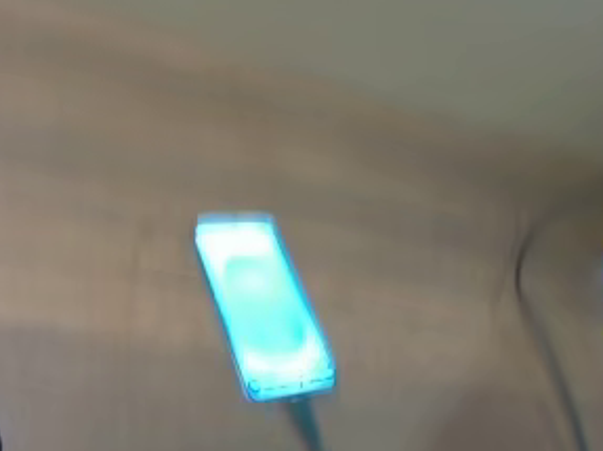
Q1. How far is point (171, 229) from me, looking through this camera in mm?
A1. Approximately 524 millimeters.

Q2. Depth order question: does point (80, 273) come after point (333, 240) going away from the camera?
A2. No.

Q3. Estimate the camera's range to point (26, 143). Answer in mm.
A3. Approximately 527 millimeters.

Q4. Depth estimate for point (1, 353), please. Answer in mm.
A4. Approximately 406 millimeters.

